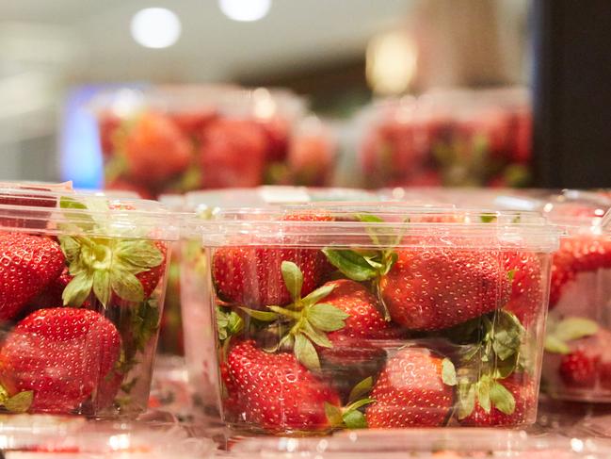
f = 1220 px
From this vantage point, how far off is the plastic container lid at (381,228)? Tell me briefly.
The plastic container lid at (381,228) lies at roughly 40.8 centimetres from the camera.
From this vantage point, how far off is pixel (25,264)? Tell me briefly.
Pixel (25,264) lies at roughly 40.6 centimetres from the camera.
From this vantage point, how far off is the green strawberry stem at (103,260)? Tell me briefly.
The green strawberry stem at (103,260) lies at roughly 41.5 centimetres from the camera.
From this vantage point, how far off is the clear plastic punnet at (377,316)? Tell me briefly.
The clear plastic punnet at (377,316) lies at roughly 40.5 centimetres from the camera.
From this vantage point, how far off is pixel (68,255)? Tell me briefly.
Pixel (68,255) lies at roughly 41.3 centimetres from the camera.
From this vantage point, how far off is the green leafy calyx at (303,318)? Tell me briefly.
The green leafy calyx at (303,318) lies at roughly 40.3 centimetres from the camera.
